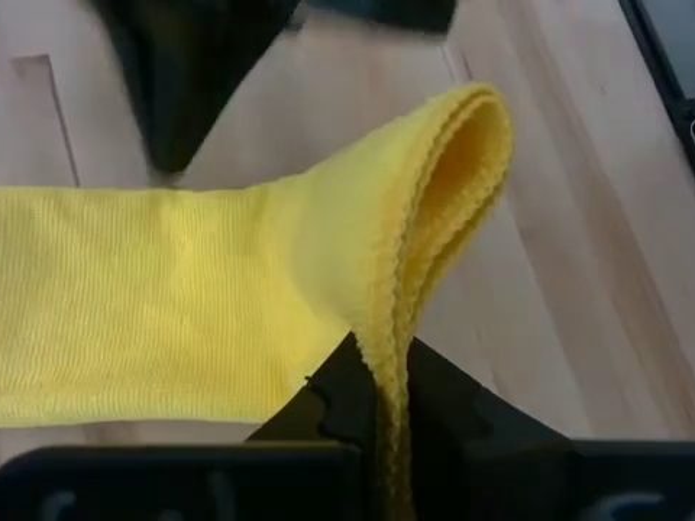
In three-dimensional space, how far apart are the point at (173,32) and the point at (16,323)? Roughly is fine. Answer in a sentence. Answer: That's roughly 6 inches.
Is the distance from the camera to the point at (42,259) smaller than the distance from the camera to the point at (642,387)? Answer: Yes.
Tell me how far into the scene the point at (86,381) sits, measured from the camera. Roughly is fine. Tell me briefly. Answer: Roughly 8 inches from the viewpoint.
How far does the point at (623,97) lie from the point of view of this shot? Roughly is fine. Tell me briefly. Answer: Depth: 12 inches.
Compute the depth of the point at (142,47) in camera coordinates. Roughly is fine. Tell me briefly. Answer: Depth: 6 inches.
If I drew a straight line from the point at (623,97) to the point at (142,47), how long would it be? Roughly is fine. Tell me briefly. Answer: Roughly 12 inches.
Is the point at (16,323) located more distant from the camera compared to the point at (173,32)? Answer: Yes.
The point at (86,381) and the point at (42,259): distance? Roughly is fine. Tell me briefly. Answer: roughly 2 inches
